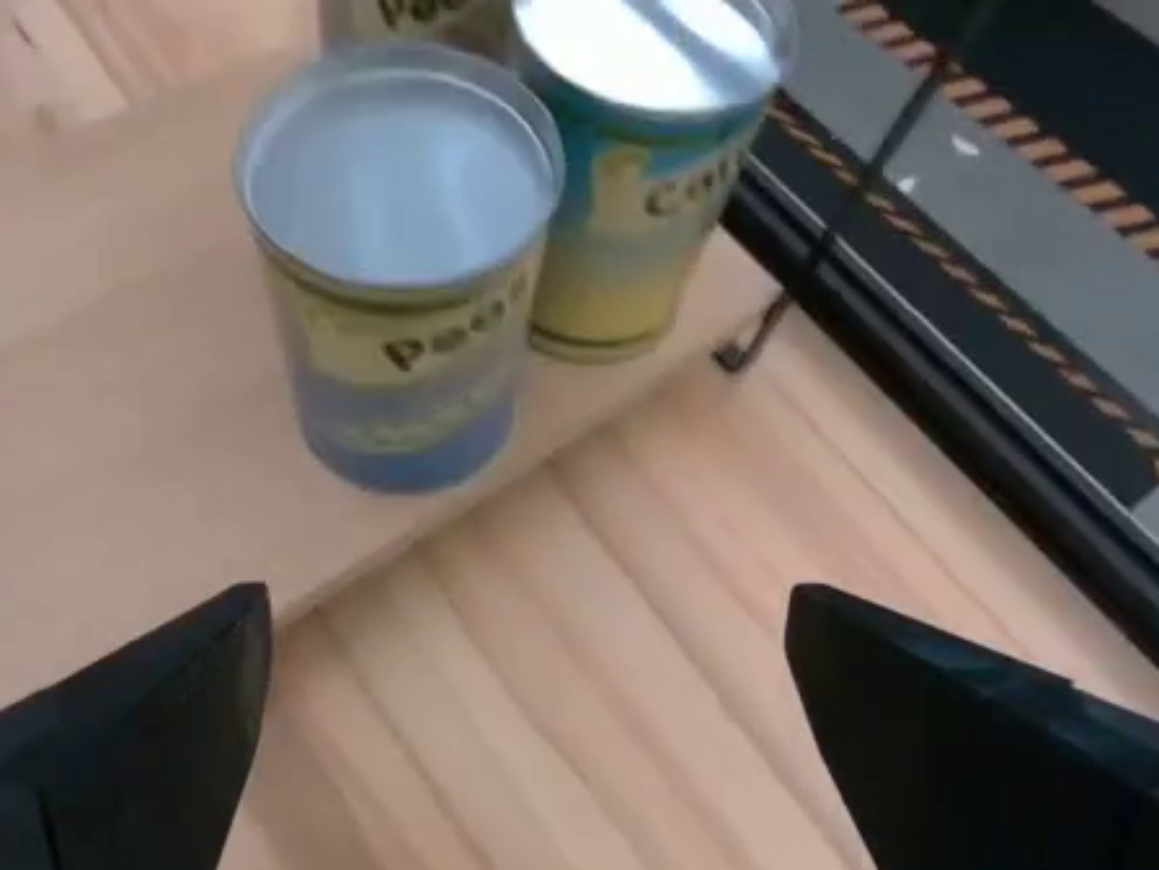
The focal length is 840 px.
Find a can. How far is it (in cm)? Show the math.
Pixel: (398, 163)
Edge pixels: (272, 299), (545, 228)
Size in the image = √((545 - 272)² + (299 - 228)²) = 282 px
True size ≈ 5.9 cm
Depth = focal length · true size / size in the image = 840 · 5.9 / 282 = 17.6 cm
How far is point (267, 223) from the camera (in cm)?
16.5
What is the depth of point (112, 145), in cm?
30.0
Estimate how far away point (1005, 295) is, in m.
1.452
